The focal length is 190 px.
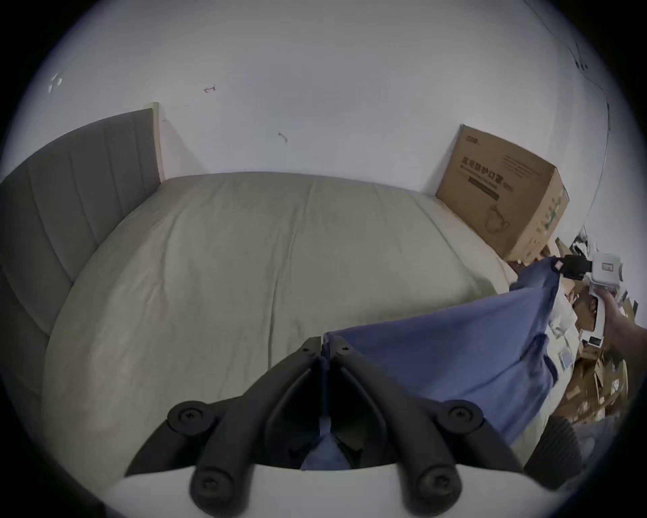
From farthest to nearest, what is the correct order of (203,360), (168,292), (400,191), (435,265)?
(400,191)
(435,265)
(168,292)
(203,360)

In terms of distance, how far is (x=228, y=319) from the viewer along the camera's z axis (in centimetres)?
26.2

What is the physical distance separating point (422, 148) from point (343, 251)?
840 millimetres

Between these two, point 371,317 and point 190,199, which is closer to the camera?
point 371,317

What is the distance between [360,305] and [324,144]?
73.8 cm

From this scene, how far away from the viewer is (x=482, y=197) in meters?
0.70

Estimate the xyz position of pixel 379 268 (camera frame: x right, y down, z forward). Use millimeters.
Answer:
(121, 18, 407)

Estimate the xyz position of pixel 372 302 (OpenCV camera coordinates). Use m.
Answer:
(0.087, 0.077, 0.334)

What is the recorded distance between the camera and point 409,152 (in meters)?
0.83

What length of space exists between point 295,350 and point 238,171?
2.679ft

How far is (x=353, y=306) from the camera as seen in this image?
1.059ft

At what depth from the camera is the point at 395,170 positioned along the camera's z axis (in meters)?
0.89

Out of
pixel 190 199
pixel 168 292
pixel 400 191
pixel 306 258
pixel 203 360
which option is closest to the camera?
pixel 203 360

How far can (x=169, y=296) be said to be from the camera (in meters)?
0.26

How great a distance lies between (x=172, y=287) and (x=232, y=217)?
0.26 metres

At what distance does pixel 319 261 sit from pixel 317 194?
0.35 m

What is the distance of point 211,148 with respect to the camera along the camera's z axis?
656mm

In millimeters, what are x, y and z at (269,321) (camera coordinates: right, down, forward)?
(-82, 93, 274)

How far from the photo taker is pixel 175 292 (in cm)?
27.1

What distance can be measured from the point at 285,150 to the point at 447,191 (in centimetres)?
91.7

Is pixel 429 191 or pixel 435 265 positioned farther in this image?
pixel 429 191

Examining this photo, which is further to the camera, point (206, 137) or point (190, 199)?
point (206, 137)

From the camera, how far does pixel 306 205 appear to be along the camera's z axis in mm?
574
